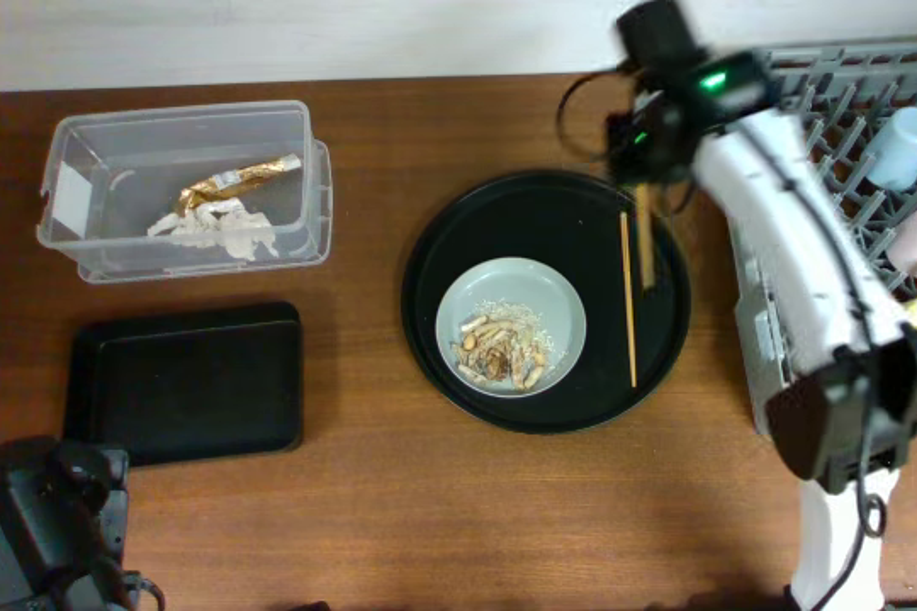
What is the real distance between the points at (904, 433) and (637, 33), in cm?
36.5
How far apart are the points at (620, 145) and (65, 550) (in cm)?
54.3
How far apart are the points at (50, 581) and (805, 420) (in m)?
0.436
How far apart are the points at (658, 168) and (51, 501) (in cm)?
53.2
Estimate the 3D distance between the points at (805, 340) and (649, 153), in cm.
24.3
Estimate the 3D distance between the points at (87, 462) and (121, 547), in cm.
5.5
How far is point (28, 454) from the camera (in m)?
0.357
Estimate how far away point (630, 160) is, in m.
0.727
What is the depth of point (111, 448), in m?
0.477
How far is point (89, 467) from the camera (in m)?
0.470
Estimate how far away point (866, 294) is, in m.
0.498
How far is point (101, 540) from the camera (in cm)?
37.2
